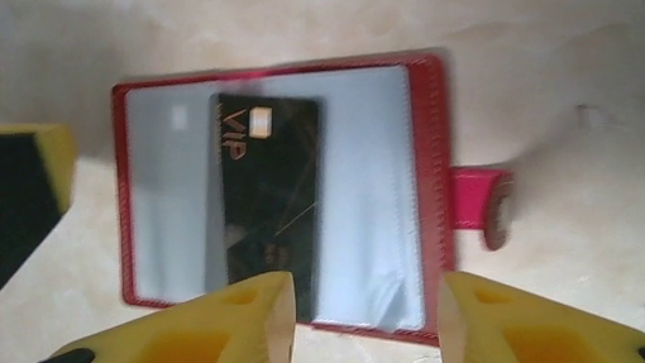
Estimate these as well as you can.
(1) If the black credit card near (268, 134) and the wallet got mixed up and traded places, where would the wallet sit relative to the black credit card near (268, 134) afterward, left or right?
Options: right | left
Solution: left
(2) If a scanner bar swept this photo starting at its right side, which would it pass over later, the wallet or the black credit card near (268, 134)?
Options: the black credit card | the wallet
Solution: the black credit card
